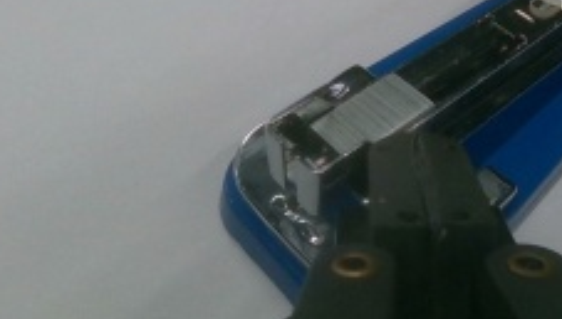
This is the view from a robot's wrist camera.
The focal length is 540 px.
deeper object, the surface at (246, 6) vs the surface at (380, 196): surface at (246, 6)
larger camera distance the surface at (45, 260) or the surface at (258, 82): surface at (258, 82)
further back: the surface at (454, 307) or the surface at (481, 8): surface at (481, 8)
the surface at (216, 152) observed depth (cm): 15
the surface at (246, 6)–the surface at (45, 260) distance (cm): 10
